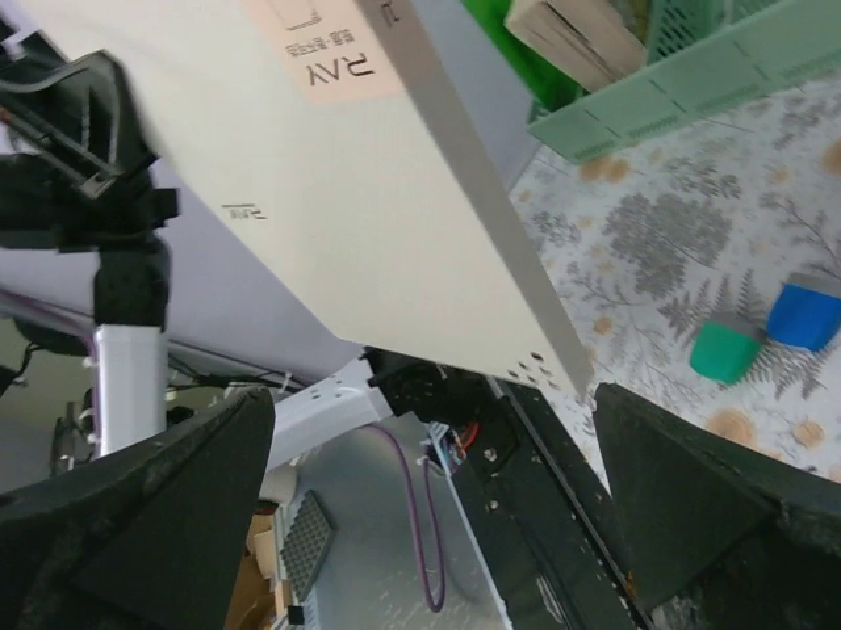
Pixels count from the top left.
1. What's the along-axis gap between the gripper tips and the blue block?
7.4in
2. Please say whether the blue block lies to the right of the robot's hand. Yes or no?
yes
